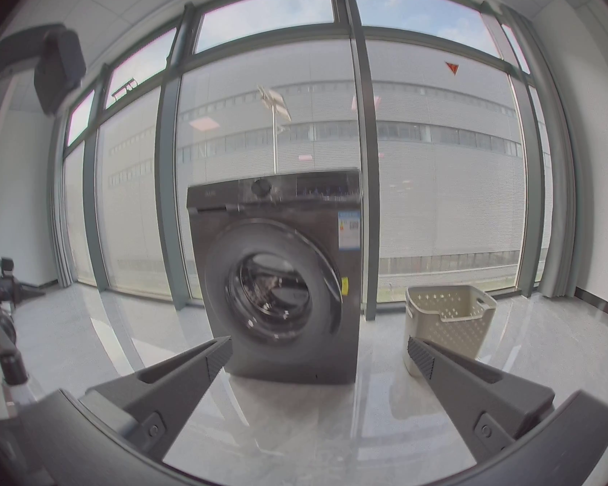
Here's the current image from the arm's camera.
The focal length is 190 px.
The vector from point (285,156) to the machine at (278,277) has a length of 0.842 meters.
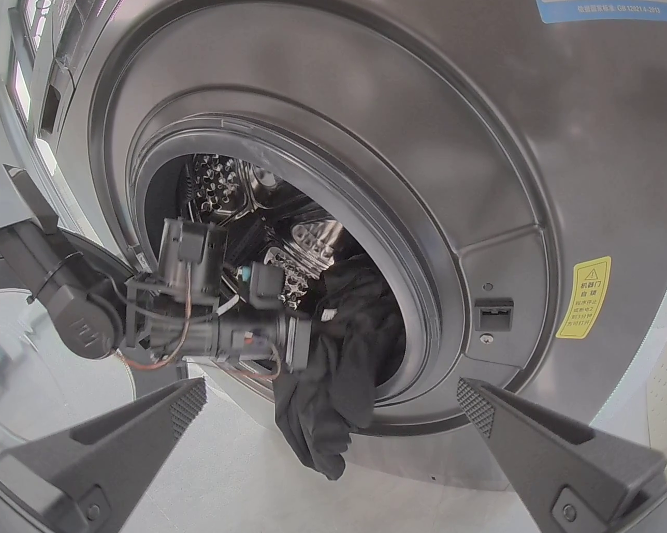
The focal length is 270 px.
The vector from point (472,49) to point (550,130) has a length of 0.039 meters.
